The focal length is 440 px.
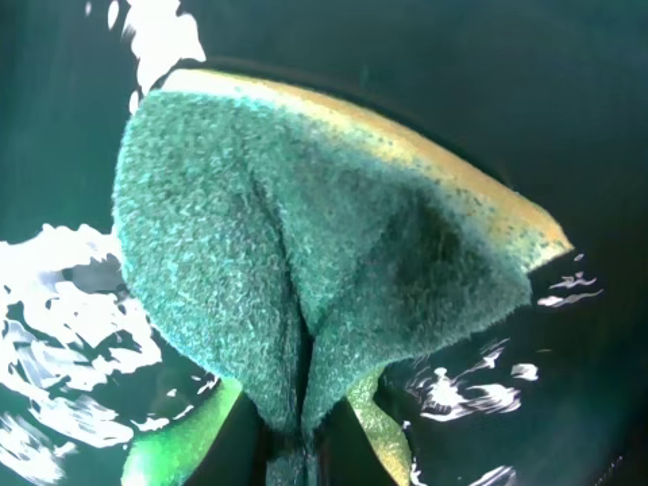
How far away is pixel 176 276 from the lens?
3.51 inches

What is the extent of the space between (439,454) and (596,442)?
0.039m

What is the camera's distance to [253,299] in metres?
0.089

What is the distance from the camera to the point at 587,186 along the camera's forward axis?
0.308 feet

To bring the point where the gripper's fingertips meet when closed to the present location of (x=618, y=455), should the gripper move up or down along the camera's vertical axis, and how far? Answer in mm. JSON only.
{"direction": "down", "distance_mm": 20}

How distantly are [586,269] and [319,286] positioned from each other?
0.197ft

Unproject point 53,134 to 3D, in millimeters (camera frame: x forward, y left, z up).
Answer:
(90, 58, 23)

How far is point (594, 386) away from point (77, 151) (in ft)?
0.435

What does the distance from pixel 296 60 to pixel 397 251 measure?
0.140 ft

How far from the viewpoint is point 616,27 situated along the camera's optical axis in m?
0.084

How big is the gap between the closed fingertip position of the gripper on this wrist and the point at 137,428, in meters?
0.050

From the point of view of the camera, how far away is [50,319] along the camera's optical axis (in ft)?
0.344

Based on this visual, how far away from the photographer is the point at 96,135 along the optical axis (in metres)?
0.090

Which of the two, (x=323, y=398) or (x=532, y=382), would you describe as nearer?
(x=323, y=398)

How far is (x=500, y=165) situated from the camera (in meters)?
0.092

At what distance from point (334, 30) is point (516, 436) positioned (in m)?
0.107

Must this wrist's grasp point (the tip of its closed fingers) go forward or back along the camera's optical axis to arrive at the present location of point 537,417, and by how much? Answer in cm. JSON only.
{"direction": "forward", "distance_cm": 1.9}

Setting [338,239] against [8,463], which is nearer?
[338,239]

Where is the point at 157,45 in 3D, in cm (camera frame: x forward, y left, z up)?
(8.5, 3.3, 3.9)

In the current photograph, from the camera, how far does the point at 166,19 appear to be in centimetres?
8.4

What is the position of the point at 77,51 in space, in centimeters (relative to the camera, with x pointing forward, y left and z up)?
(8.5, 5.0, 3.9)

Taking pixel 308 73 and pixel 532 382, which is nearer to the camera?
pixel 308 73

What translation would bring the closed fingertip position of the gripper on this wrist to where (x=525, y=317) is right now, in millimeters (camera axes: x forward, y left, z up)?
(10, -54, 17)

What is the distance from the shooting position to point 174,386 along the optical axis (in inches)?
4.33
